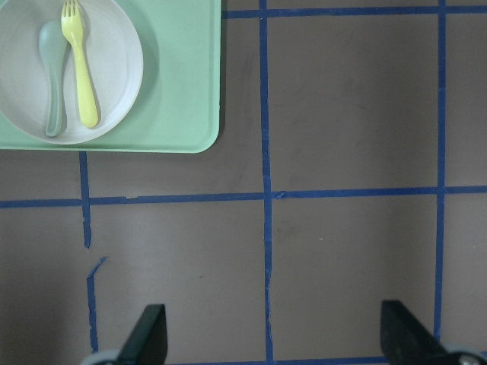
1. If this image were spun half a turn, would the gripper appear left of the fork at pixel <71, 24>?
Yes.
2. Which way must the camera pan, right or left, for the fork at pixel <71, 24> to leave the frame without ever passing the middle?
Right.
